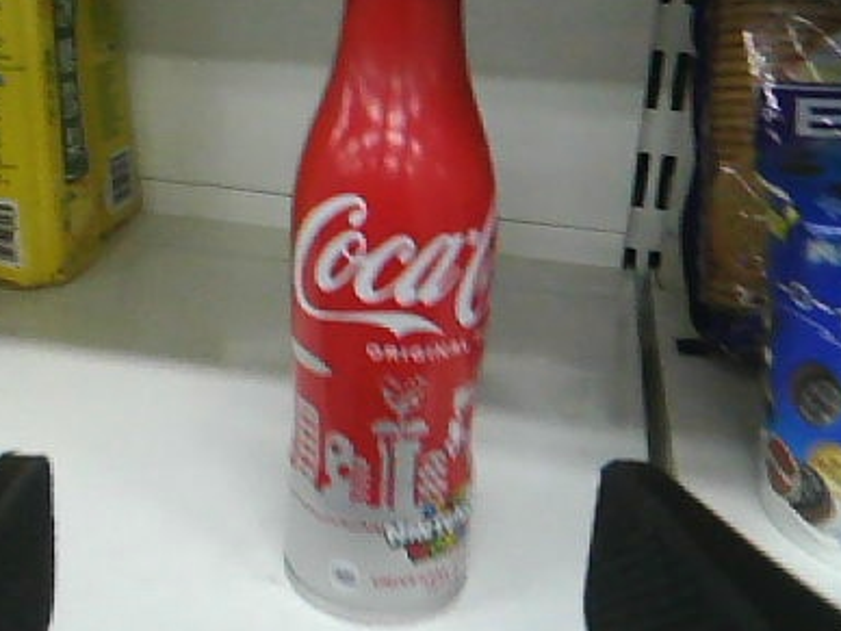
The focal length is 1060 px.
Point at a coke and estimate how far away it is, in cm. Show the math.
Position in the image: (397, 181)
Edge pixels: (292, 239), (496, 244)
Span in the image = √((496 − 292)² + (244 − 239)²) = 204 px
Real span ≈ 5.0 cm
Distance from the camera = focal length × real span / span in the image = 1060 × 5.0 / 204 = 26.0 cm
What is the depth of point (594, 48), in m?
0.514
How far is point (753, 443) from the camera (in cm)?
38.2
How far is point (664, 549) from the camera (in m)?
0.097
